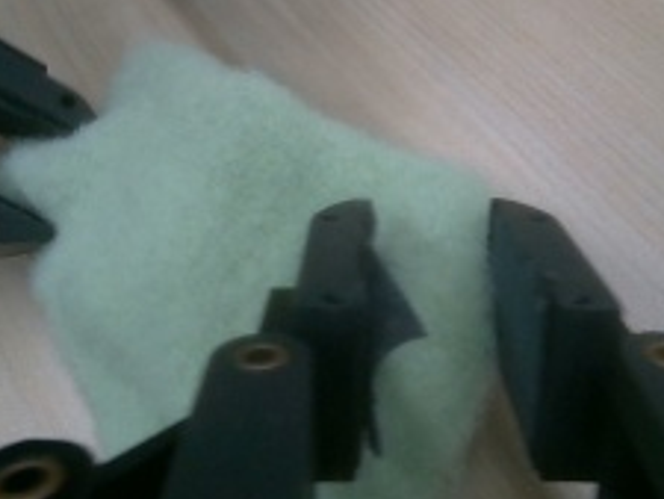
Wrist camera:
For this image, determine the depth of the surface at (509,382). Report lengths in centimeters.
~8.5 centimeters
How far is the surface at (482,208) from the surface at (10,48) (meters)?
~0.103 meters
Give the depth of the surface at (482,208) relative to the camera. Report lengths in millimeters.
~104 millimeters
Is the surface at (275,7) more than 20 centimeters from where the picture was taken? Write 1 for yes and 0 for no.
0
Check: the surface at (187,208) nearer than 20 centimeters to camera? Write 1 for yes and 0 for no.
1
